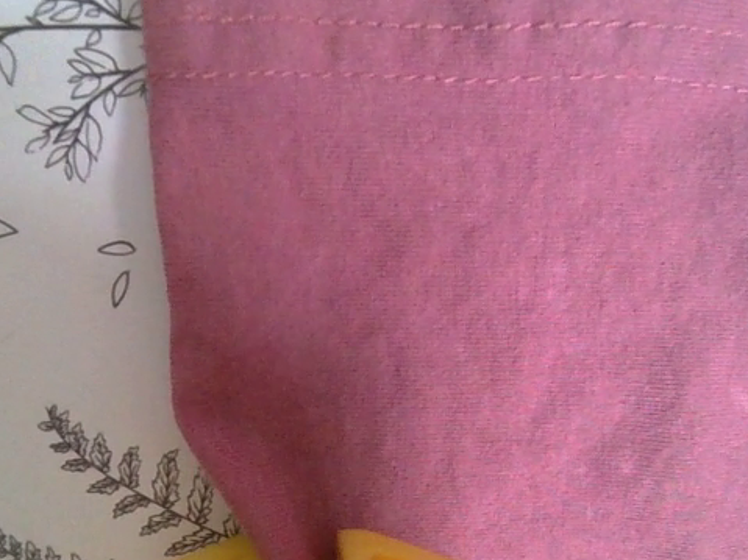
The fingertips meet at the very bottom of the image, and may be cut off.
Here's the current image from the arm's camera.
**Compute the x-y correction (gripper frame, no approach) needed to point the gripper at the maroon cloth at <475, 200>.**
It's 0.022 m to the right and 0.052 m up.

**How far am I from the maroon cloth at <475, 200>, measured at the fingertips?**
Close to 0.058 m.

